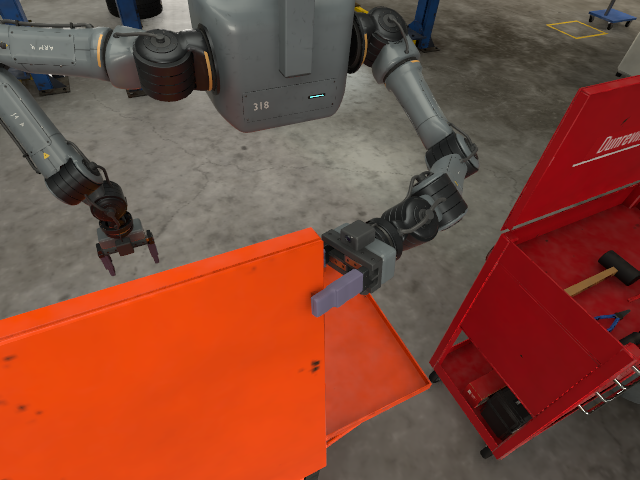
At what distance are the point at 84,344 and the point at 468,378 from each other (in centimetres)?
180.7

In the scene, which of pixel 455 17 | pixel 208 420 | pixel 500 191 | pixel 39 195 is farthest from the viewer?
pixel 455 17

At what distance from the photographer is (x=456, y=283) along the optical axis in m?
2.41

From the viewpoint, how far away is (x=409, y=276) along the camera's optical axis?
7.939 ft

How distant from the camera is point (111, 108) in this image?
3.51 meters

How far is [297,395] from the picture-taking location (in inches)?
22.79

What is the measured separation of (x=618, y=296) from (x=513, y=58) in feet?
15.10

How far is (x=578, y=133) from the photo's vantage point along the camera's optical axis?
41.03 inches

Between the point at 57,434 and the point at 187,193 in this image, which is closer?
the point at 57,434

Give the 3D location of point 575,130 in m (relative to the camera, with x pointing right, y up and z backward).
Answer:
(0.658, 0.282, -1.025)

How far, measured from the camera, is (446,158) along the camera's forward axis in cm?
77.4

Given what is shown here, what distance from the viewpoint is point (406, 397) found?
89.5 cm

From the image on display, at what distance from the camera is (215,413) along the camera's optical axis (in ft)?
1.69

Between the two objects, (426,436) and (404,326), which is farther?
(404,326)

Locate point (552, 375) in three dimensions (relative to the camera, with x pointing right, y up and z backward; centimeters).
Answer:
(71.7, -41.8, -122.7)

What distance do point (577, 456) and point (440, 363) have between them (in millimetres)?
712

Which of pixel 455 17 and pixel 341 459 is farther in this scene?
pixel 455 17

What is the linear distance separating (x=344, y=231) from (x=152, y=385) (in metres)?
0.28

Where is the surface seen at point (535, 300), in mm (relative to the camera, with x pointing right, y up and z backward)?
(652, -183, -1204)

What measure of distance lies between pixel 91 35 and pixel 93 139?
112.95 inches

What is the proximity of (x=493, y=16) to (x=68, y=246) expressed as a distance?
20.959ft

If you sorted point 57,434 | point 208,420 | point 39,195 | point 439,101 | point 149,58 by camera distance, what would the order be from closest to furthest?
point 57,434
point 208,420
point 149,58
point 39,195
point 439,101

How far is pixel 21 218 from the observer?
2546 mm
